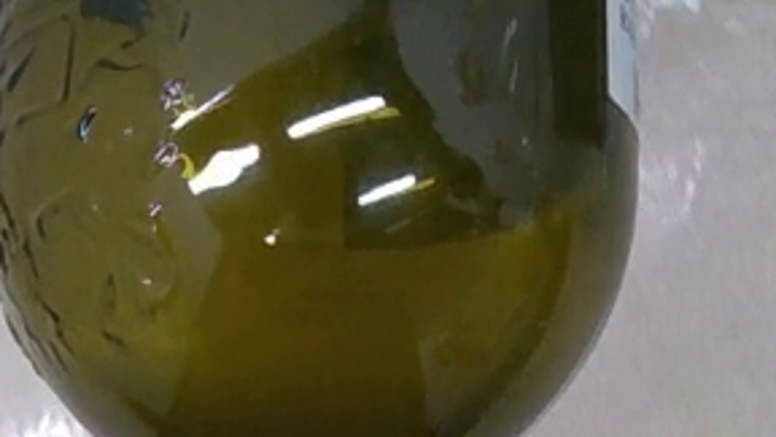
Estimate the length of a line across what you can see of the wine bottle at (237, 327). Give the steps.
Physical size ≈ 6.4 cm
Opposite edges: (12, 327), (599, 327)
Size in pixels = 599 − 12 = 587 px
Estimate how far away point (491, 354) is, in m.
0.118
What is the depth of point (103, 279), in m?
0.117
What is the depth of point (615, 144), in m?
0.126
